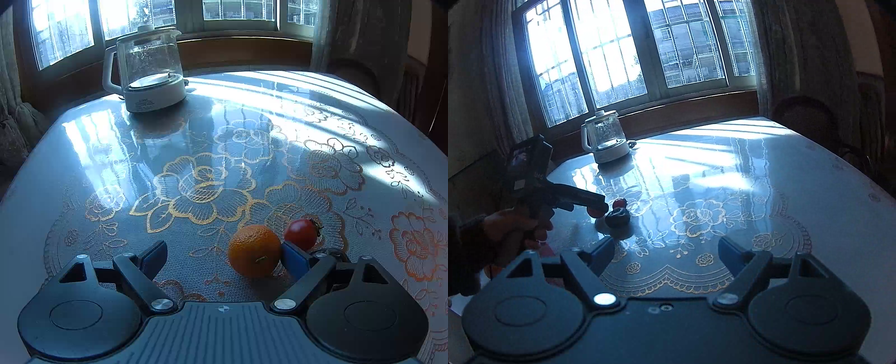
point x=209, y=233/the glossy bench at x=349, y=134 closer to camera	point x=209, y=233
point x=304, y=192 depth (from camera)	21.6 centimetres
additional distance point x=391, y=195 beyond point x=350, y=242	3.6 centimetres
measured depth of point x=142, y=238	18.3 centimetres
depth of point x=311, y=167	24.3 centimetres
point x=329, y=184 observed depth	22.3 centimetres
distance the glossy bench at x=349, y=134 to point x=304, y=192	18.4 centimetres
d(point x=329, y=184, point x=350, y=242)	7.9 centimetres
